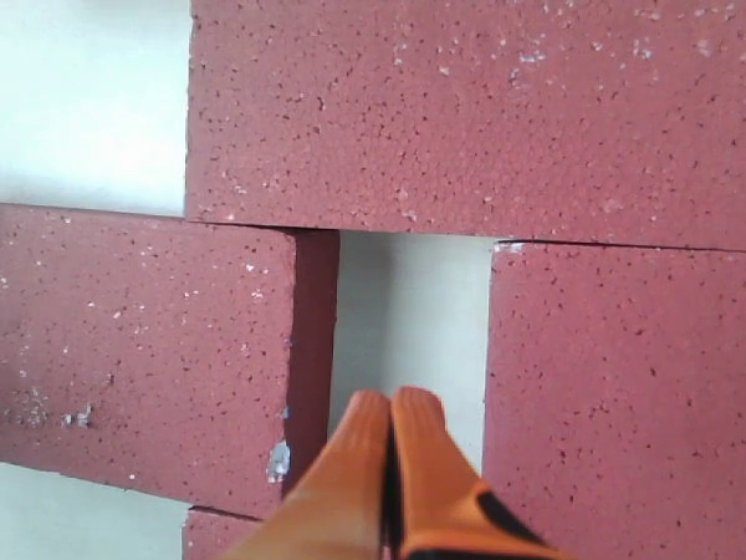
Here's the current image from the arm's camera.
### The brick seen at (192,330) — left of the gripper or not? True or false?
True.

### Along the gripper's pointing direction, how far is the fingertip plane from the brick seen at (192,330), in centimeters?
13.4

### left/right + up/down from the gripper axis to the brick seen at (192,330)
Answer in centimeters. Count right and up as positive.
[-8.4, -4.2]

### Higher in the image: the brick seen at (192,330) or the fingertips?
The brick seen at (192,330).

